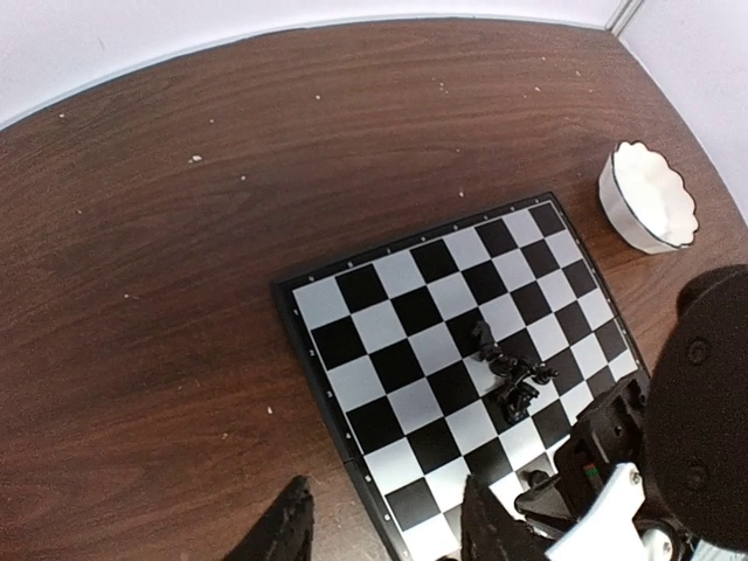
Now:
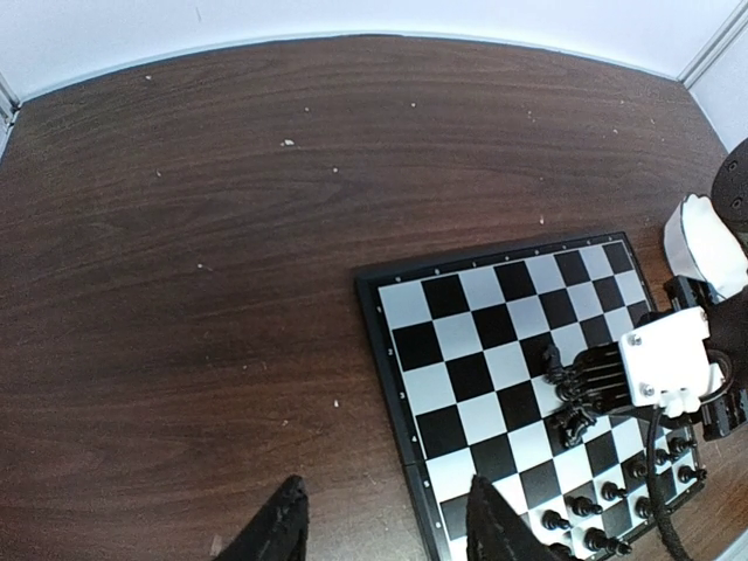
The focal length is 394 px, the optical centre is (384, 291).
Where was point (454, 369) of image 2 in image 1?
[379, 361]
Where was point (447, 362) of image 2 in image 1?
[370, 355]
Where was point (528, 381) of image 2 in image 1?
[460, 362]
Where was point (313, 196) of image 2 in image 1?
[224, 208]
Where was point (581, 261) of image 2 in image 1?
[506, 229]
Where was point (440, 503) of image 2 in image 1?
[385, 495]
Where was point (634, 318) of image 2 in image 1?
[571, 279]
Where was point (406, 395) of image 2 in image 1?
[333, 393]
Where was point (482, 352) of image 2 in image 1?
[406, 339]
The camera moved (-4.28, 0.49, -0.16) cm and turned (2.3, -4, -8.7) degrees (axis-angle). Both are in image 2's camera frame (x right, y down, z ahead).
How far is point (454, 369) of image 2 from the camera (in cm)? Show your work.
Match in image 1: (379, 361)
Lens distortion: small
Corrected for the turn = (379, 361) rotated by (-2.3, 4, 8.7) degrees = (395, 378)
Parallax in x = 395 - 454 = -59 px
Pixels from centre = 395 - 384 = 11 px
Depth = (focal length * move right - pixels from centre * move ahead) / parallax = (394 * (-4.28) - 11 * (-0.16)) / (-59) = (-1686.32 - (-1.76)) / (-59) = -1684.56 / (-59) = 28.6 cm
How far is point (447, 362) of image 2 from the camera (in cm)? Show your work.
Match in image 1: (370, 355)
Lens distortion: small
Corrected for the turn = (370, 355) rotated by (-2.3, 4, 8.7) degrees = (387, 370)
Parallax in x = 387 - 447 = -60 px
Pixels from centre = 387 - 384 = 3 px
Depth = (focal length * move right - pixels from centre * move ahead) / parallax = (394 * (-4.28) - 3 * (-0.16)) / (-60) = (-1686.32 - (-0.48)) / (-60) = -1685.84 / (-60) = 28.1 cm
